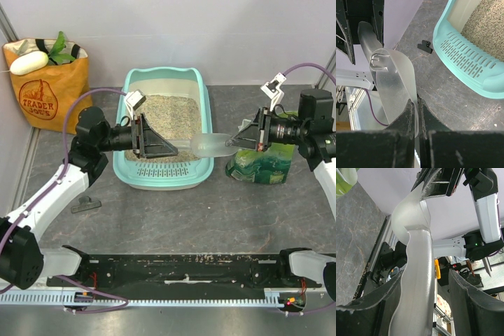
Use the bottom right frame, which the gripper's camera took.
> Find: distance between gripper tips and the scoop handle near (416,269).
About 0.018m
